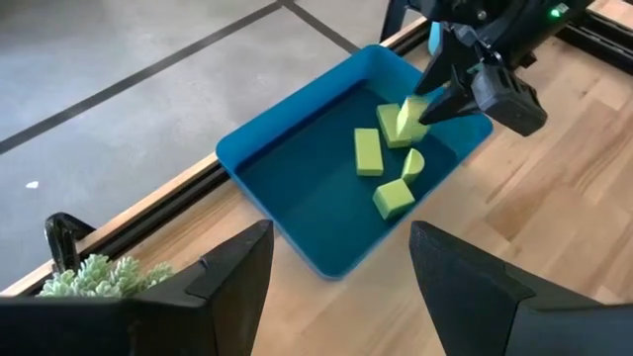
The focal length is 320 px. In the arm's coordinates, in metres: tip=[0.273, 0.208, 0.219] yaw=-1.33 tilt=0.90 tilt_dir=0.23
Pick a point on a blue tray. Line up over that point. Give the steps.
Blue tray: pixel (287, 153)
Going straight down, the gripper lands at: (327, 327)
Error right in the image ≈ -0.047 m
Error up in the image ≈ 0.199 m
Image right, in the arm's axes = (cos(yaw), sin(yaw)) = (cos(-1.33), sin(-1.33)) = (0.238, -0.971)
Image up, in the arm's axes = (-sin(yaw), cos(yaw)) = (0.971, 0.238)
Move = error right × image right + error up × image up = -0.047 × (0.238, -0.971) + 0.199 × (0.971, 0.238) = (0.182, 0.093) m
Target = tip + move = (0.273, 0.208) + (0.182, 0.093) = (0.455, 0.301) m
Distance to move = √(0.182² + 0.093²) = 0.204 m
Lined up before the move (within 0.02 m)? 0.204 ≥ 0.02, so no
